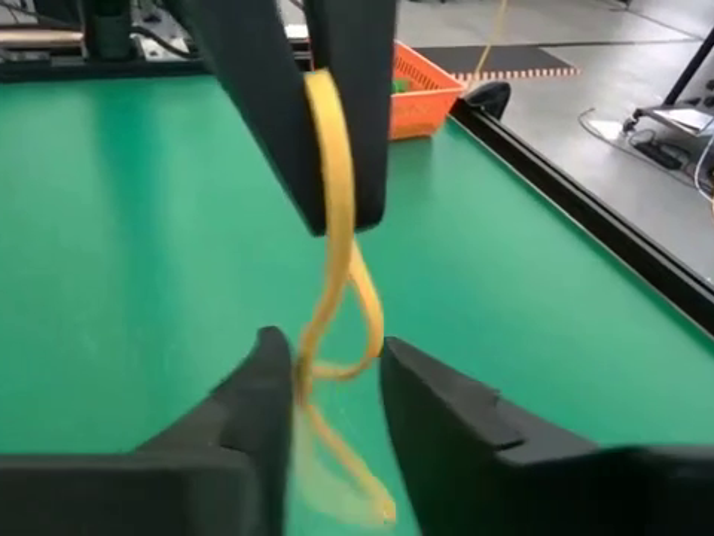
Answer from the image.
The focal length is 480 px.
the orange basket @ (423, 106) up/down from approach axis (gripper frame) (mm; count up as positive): 39
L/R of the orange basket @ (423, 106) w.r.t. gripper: right
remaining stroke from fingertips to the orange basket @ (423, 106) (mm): 401
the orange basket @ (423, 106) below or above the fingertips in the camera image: above
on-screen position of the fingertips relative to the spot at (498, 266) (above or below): below
